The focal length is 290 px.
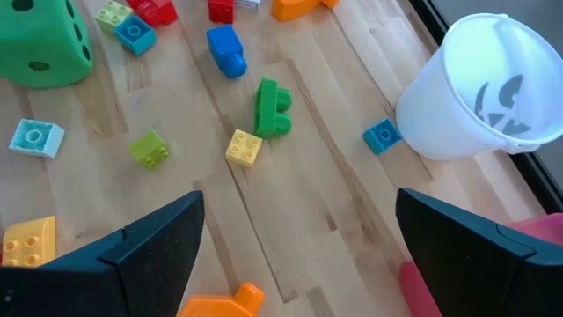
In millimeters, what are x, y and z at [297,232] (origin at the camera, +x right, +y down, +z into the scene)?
(18, 82, 318)

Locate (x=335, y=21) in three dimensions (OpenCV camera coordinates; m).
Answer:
(0.079, -0.198, 0.418)

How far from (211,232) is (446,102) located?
0.886 ft

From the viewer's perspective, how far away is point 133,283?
6.3 centimetres

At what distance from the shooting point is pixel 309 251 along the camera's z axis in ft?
1.028

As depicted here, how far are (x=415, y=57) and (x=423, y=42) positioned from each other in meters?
0.035

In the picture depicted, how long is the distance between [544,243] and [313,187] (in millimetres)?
272

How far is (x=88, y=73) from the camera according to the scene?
0.323 metres

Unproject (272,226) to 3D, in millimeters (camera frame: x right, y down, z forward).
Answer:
(-10, 76, 315)

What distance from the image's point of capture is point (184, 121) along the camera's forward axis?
1.102ft

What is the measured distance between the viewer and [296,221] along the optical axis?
12.64 inches

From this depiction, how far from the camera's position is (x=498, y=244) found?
65mm

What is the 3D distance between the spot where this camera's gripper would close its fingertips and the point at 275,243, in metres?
0.215

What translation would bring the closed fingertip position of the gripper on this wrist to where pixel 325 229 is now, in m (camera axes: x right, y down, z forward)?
(0.039, 0.062, 0.214)

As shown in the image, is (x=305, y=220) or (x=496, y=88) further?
(x=496, y=88)

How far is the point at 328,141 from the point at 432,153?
0.428 ft

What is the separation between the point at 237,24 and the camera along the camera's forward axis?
0.389m

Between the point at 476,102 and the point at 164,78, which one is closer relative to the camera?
the point at 164,78

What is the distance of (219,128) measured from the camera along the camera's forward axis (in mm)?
340

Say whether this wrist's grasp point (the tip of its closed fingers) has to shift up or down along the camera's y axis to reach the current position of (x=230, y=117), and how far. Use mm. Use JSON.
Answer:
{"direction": "up", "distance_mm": 66}

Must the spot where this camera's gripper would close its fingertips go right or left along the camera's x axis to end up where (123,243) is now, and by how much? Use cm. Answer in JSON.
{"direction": "left", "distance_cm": 4.7}

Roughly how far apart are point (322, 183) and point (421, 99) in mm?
145

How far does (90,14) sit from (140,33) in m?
0.077

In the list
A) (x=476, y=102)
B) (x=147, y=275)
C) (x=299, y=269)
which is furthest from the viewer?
(x=476, y=102)

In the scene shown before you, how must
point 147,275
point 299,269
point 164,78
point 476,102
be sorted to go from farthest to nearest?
1. point 476,102
2. point 164,78
3. point 299,269
4. point 147,275

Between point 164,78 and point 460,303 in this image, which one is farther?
point 164,78

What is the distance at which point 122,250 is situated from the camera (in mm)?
63
